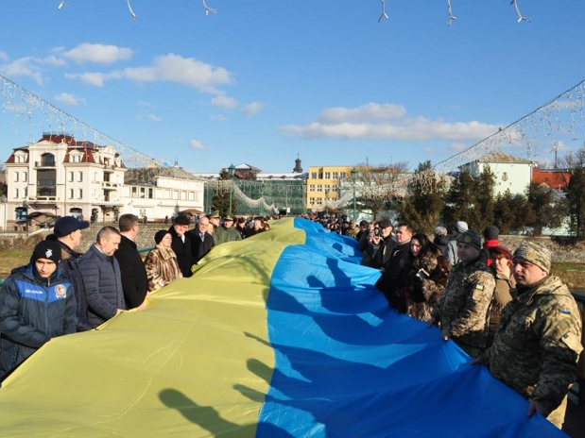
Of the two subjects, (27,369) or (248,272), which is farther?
(248,272)

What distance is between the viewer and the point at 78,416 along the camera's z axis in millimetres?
2991

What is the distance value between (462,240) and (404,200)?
1461 inches

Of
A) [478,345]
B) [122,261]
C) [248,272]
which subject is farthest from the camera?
[248,272]

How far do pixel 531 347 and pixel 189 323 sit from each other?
8.73 ft

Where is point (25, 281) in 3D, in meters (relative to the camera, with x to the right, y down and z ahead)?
(-1.99, 0.47, 3.88)

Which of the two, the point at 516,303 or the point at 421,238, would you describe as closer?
the point at 516,303

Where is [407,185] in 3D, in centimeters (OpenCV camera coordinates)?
(743, -216, 3393)

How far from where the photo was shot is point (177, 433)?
114 inches

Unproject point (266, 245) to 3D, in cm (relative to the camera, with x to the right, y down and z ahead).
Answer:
(-41, 42, 819)

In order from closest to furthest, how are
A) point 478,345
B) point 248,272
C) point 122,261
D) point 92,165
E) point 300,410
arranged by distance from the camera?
1. point 300,410
2. point 478,345
3. point 122,261
4. point 248,272
5. point 92,165

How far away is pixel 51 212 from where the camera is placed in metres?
58.6

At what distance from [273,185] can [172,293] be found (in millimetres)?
68821

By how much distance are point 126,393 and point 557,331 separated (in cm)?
258

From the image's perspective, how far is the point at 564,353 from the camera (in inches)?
112

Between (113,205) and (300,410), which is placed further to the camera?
(113,205)

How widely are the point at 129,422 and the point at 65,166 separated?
62233 mm

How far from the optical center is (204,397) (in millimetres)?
3334

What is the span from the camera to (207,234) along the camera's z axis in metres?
9.26

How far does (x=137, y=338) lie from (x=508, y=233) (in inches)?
1676

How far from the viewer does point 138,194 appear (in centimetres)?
6478

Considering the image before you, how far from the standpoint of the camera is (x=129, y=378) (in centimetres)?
343

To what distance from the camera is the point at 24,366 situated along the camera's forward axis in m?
3.50
